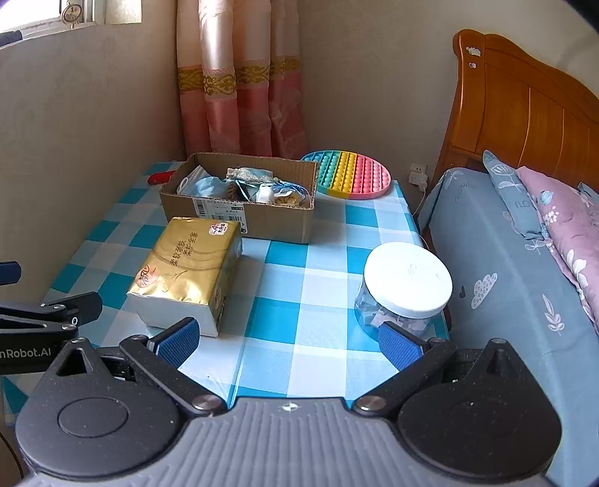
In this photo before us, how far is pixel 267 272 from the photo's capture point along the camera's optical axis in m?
0.360

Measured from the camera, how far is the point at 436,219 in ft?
3.375

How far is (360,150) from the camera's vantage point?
117.9cm

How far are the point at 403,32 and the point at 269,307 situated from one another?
1.161m

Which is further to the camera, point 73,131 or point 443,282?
point 73,131

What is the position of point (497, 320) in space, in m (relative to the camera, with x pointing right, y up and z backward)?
(0.527, -0.159, -0.552)

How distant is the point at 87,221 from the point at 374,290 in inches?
18.63

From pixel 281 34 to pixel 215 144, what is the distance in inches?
16.57

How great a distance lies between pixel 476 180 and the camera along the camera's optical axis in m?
0.867

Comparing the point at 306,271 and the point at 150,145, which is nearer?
the point at 306,271

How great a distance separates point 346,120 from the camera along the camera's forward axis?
1094 mm

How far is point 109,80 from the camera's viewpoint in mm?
354

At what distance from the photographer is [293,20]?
72.8 cm

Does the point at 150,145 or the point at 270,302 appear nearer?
the point at 270,302

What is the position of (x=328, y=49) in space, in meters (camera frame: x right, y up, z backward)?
(0.151, 0.834, -0.884)

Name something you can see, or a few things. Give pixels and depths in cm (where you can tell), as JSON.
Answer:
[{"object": "bed", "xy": [525, 263], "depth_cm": 55.4}, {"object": "box", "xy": [242, 202]}, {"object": "rainbow pop-it mat", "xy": [350, 174], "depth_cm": 54.7}, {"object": "pack", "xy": [188, 269], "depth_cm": 27.4}, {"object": "jar", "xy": [404, 289], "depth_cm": 25.5}]

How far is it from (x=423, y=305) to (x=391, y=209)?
283 mm

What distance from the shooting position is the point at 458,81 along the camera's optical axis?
2.573 feet
